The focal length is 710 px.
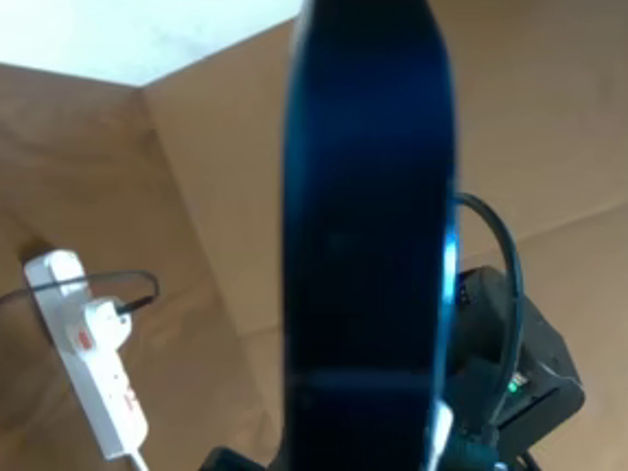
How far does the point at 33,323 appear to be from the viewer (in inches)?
26.19

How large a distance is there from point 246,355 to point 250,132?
0.346 metres

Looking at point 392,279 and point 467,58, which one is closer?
point 392,279

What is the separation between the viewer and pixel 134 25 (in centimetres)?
75.9

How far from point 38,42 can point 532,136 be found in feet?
2.049

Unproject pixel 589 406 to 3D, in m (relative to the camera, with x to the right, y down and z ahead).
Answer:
(0.395, 0.245, 0.996)

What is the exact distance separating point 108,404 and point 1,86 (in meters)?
0.348

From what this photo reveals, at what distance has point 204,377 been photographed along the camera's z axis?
0.961 meters

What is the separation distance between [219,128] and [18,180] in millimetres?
406

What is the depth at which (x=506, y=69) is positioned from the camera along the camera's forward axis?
95.8 cm

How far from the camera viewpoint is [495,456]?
0.676 feet

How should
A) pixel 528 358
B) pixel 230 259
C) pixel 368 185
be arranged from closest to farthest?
pixel 368 185, pixel 528 358, pixel 230 259

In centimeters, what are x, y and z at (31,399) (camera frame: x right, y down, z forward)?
(-24.4, 14.3, 62.5)

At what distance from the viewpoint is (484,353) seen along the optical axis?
27.0 centimetres

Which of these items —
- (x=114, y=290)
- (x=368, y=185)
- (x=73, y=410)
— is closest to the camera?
(x=368, y=185)

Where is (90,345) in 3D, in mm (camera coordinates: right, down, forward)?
(-205, 101, 665)

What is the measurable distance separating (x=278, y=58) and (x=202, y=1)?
0.287m

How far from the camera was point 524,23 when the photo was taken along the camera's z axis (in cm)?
94.3

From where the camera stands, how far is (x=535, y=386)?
28.5 cm

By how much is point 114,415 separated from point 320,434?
679mm

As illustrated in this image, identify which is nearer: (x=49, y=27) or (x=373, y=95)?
(x=373, y=95)

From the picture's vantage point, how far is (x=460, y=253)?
3.306ft
